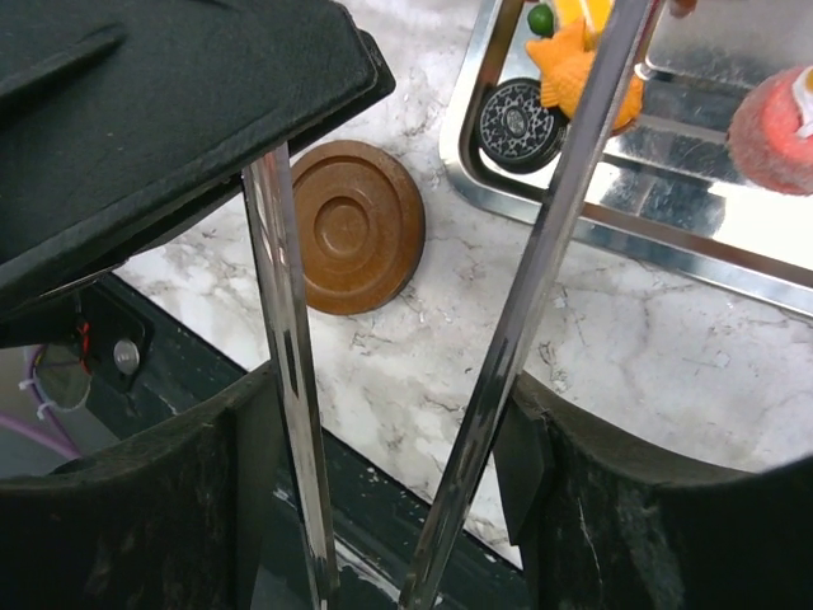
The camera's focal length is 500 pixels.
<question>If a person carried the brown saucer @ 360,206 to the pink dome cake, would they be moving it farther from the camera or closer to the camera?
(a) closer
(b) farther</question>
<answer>(a)</answer>
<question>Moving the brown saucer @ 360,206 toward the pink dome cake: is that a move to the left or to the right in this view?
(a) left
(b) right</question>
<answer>(b)</answer>
